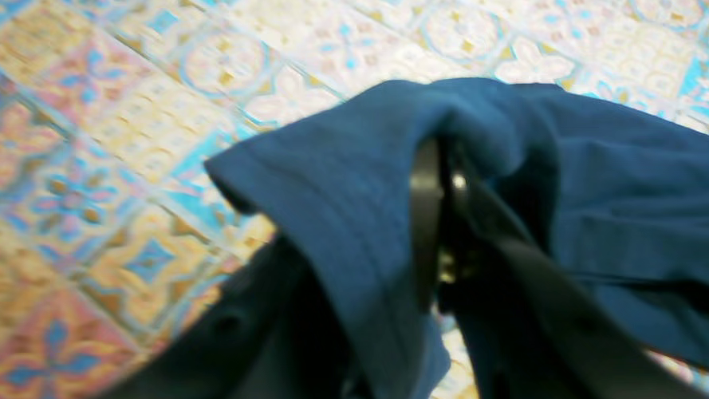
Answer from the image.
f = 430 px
What depth does the camera see the point at (110, 369) at?
A. 6.2 inches
B. 9.0 inches
C. 19.0 inches
D. 13.0 inches
D

Can you measure the point at (172, 264) to the point at (222, 68)?
A. 33.5 inches
B. 69.1 inches
C. 7.8 inches
D. 16.2 inches
C

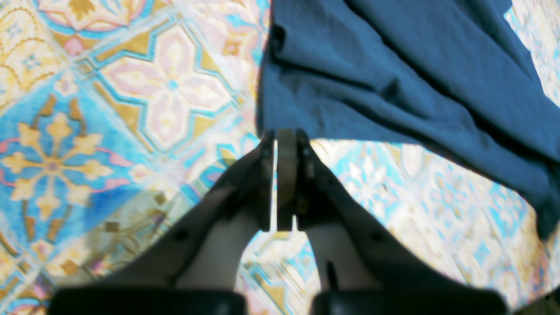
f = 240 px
What depth does the camera see the point at (471, 218) at?
A. 23.3 inches
B. 16.3 inches
C. 33.2 inches
D. 11.5 inches
D

Can you measure the point at (72, 279) to the point at (10, 69)?
A. 2.6 inches
B. 1.2 inches
C. 5.4 inches
C

